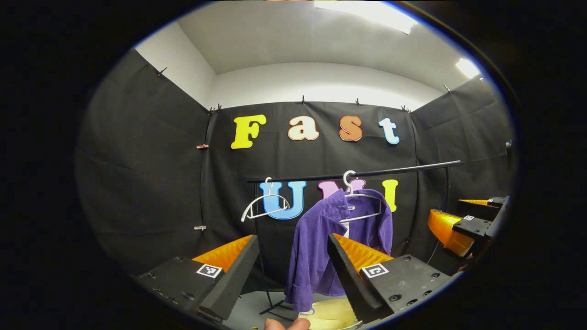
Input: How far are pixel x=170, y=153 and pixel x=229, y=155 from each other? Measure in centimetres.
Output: 48.4 centimetres
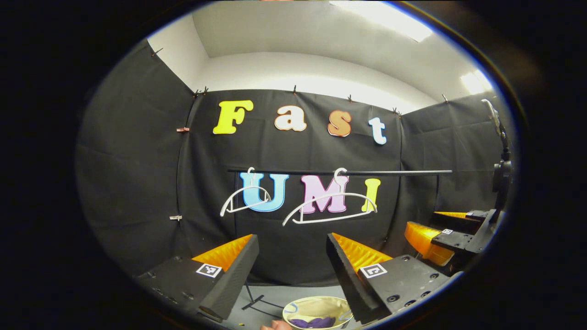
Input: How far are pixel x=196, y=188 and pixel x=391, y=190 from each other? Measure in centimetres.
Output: 135.1 centimetres
